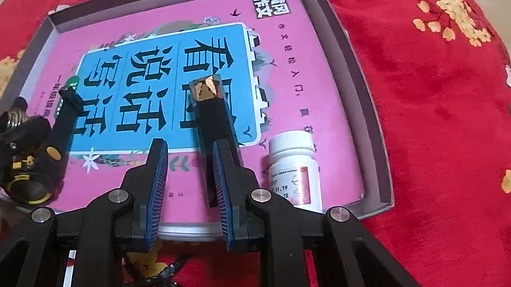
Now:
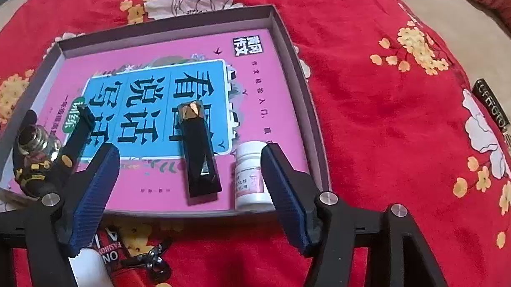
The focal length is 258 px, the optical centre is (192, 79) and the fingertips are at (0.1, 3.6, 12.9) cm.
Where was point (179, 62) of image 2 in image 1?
[188, 28]
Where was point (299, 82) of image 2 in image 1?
[342, 48]
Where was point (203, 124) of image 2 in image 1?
[222, 105]
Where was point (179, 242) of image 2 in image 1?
[197, 258]
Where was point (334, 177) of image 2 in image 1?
[391, 172]
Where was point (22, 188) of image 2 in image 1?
[7, 192]
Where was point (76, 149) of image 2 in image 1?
[63, 141]
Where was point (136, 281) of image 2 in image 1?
out of view
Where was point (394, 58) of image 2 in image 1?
[436, 24]
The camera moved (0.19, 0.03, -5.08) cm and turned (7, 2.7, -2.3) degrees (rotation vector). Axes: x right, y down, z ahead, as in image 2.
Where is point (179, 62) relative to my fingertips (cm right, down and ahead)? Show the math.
In image 1: (188, 28)
Lens distortion: small
Without the rotation = (188, 28) rotated by (-7, -2.7, 2.3) degrees = (177, 60)
Parallax in x = 177 - 179 = -2 px, too small to triangulate
Estimated depth ≈ 29.0 cm
Right of the camera = (x - centre x) · depth / focal length = (179 - 192) · 29.0 / 258 = -1.5 cm
Down from the camera = (y - centre y) · depth / focal length = (62 - 79) · 29.0 / 258 = -1.9 cm
Offset = (right, down, depth) - fingertips = (-1.5, -1.9, 29.0) - (0.1, 3.6, 12.9) = (-1.6, -5.5, 16.1) cm
Between the fingers? no
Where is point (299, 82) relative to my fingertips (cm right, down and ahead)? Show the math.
In image 1: (342, 48)
Lens distortion: too large to triangulate
Estimated depth ≈ 20.8 cm
Right of the camera ≈ 9.3 cm
Down from the camera ≈ 0.2 cm
Offset = (right, down, depth) - fingertips = (9.3, 0.2, 20.8) - (0.1, 3.6, 12.9) = (9.2, -3.4, 7.9) cm
Between the fingers? no
